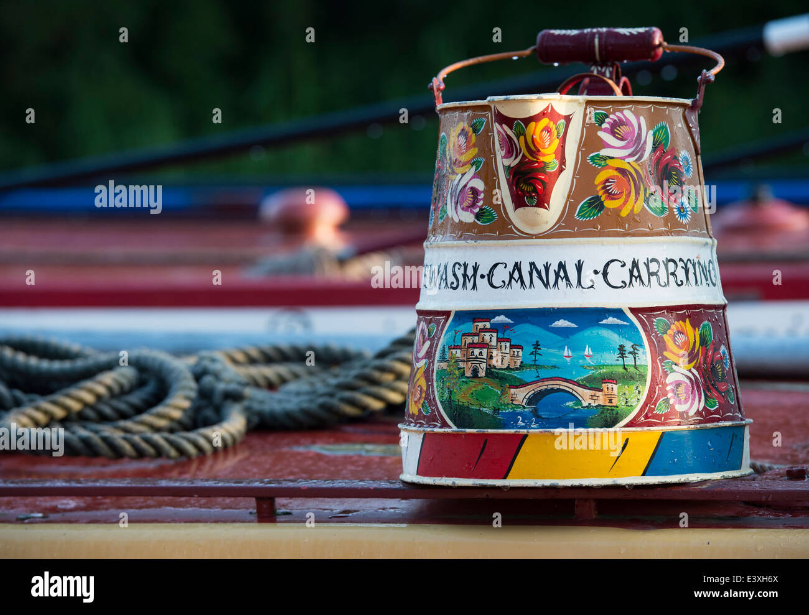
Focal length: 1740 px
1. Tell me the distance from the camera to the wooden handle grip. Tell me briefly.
The camera is 1.38 metres from the wooden handle grip.
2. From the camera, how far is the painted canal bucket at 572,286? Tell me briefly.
1.31 metres.
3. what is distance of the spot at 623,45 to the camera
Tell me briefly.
It's about 1.38 metres away.
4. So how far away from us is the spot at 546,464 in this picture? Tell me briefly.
Looks like 1.30 metres.
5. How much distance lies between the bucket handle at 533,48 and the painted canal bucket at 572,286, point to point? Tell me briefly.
About 0.24 metres.
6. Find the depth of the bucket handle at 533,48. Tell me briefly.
Its depth is about 1.44 metres.
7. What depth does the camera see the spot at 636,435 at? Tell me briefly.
Estimated at 1.30 metres.
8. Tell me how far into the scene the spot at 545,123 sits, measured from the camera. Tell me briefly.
Maybe 1.31 metres.
